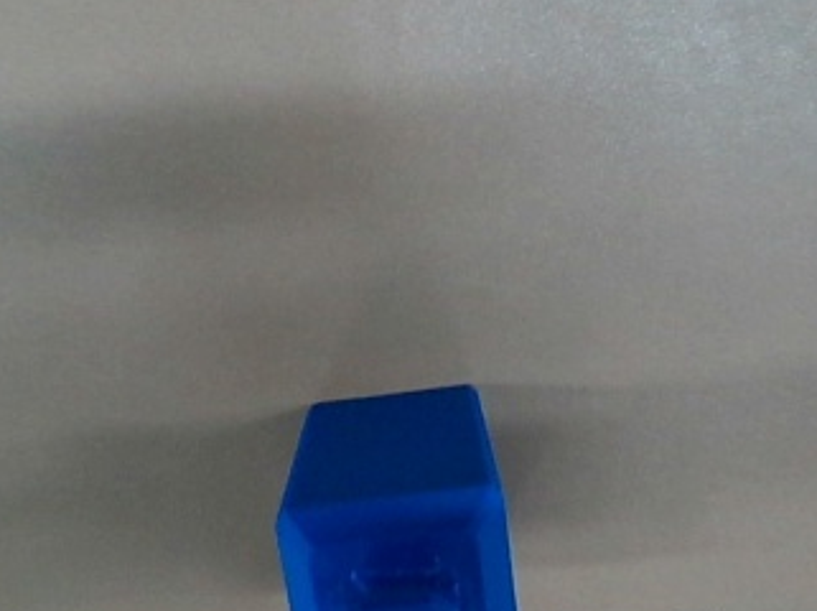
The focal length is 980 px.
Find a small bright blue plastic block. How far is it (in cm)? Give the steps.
Location: (393, 525)
Opposite edges: (283, 563), (508, 536)
Size in the image = sqrt((508 - 283)^2 + (563 - 536)^2) = 227 px
Real size ≈ 4.6 cm
Depth = focal length * real size / size in the image = 980 * 4.6 / 227 = 19.9 cm
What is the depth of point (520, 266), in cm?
25.6
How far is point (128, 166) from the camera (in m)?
0.251
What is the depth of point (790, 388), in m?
0.261
